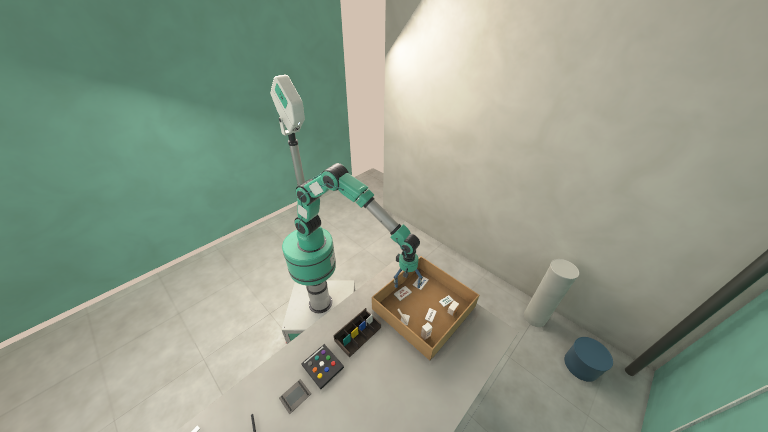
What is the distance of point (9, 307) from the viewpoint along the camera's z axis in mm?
2406

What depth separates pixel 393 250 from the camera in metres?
3.373

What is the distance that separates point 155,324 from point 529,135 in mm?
3592

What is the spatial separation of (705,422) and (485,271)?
179.4cm

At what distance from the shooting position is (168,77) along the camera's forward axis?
8.136 feet

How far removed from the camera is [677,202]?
1.772 metres

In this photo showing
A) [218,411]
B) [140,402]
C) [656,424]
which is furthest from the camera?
[140,402]

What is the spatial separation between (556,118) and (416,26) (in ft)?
4.561

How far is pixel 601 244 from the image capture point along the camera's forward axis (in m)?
2.195

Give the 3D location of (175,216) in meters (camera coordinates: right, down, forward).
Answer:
(-2.190, 0.005, 3.025)

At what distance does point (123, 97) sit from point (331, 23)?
7.170 feet

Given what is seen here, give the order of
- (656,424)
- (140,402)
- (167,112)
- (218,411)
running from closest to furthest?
(218,411) < (656,424) < (140,402) < (167,112)

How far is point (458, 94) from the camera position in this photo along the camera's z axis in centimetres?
246.8

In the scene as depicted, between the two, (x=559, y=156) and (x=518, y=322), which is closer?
(x=559, y=156)

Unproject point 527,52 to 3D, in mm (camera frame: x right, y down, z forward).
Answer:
(984, -1121, 1975)

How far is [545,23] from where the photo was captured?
6.022 feet

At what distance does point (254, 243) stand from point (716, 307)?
12.905ft

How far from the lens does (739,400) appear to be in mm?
1371

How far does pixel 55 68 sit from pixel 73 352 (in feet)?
7.315

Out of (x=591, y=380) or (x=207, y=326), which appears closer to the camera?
(x=591, y=380)

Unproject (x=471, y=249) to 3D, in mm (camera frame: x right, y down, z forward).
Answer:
(964, 369, 3175)

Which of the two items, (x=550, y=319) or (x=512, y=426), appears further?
(x=550, y=319)

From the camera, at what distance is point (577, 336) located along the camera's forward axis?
2571 millimetres
